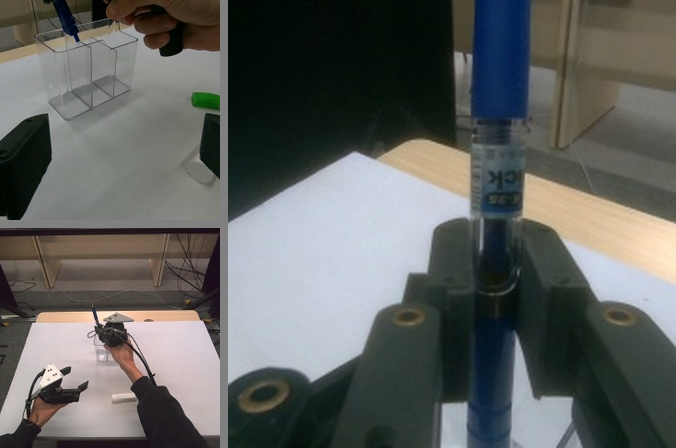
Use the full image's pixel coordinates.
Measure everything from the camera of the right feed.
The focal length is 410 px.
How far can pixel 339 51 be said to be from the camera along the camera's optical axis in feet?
2.898

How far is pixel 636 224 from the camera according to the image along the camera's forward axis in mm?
371

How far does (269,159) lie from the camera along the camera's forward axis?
815 millimetres

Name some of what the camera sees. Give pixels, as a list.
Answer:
- blue pen [497, 150]

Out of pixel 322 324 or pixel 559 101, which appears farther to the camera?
pixel 559 101

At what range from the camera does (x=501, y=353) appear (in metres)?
0.092

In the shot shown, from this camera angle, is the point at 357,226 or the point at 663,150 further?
the point at 663,150

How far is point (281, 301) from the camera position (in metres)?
0.301

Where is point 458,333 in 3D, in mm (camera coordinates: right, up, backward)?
(1, -20, -74)

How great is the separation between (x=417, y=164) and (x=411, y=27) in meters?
0.699

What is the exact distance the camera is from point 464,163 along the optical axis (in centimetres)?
47.6

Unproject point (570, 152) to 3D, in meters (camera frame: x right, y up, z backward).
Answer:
(0.505, 0.306, -1.723)

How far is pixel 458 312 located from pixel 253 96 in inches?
31.97

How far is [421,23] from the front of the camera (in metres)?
1.041

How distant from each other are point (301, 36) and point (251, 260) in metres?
0.624

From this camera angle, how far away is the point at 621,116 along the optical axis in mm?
1951

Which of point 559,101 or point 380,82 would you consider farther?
point 559,101

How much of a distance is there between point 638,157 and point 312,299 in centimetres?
165.2
